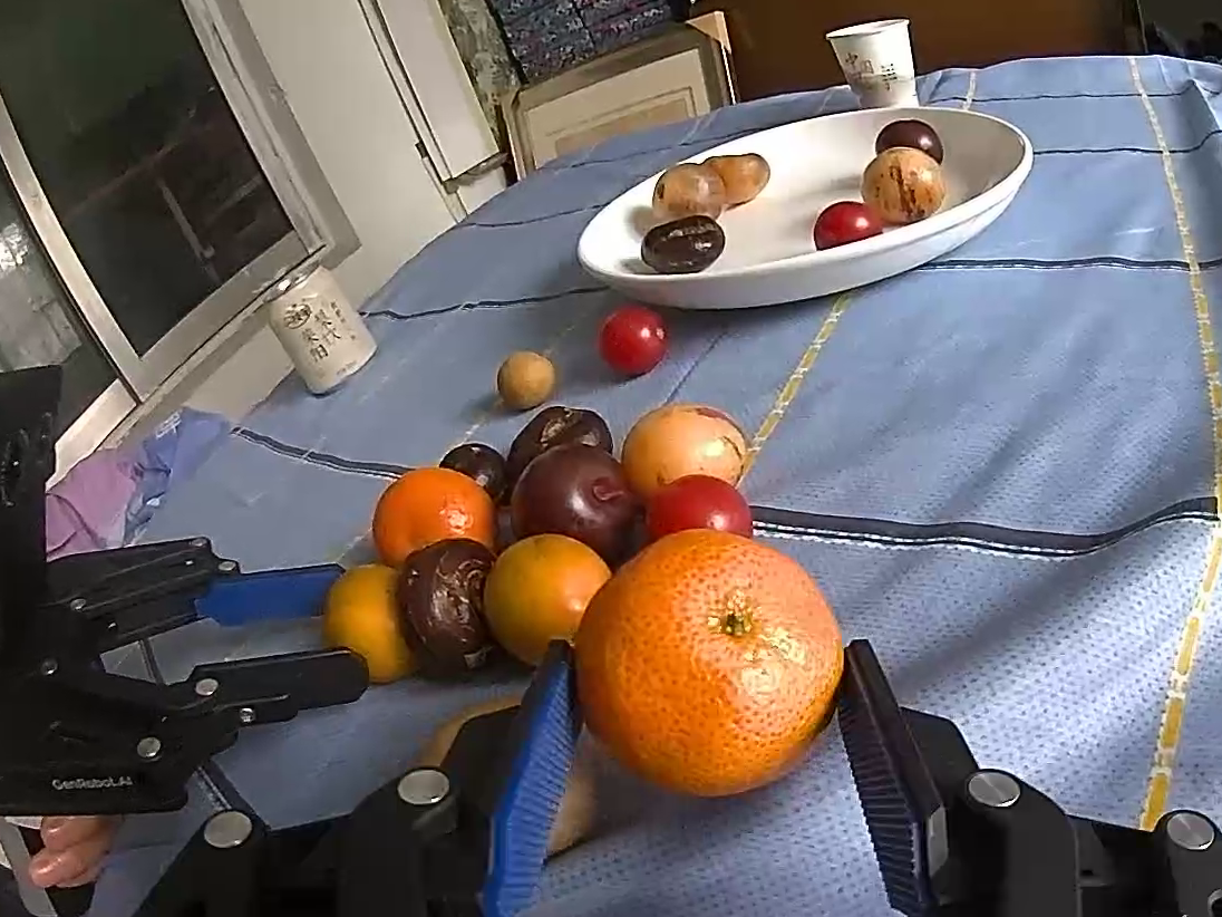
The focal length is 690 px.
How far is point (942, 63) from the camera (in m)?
1.12
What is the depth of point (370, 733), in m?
0.18
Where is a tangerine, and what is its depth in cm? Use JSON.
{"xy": [709, 606], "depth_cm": 10.8}
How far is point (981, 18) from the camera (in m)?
1.02
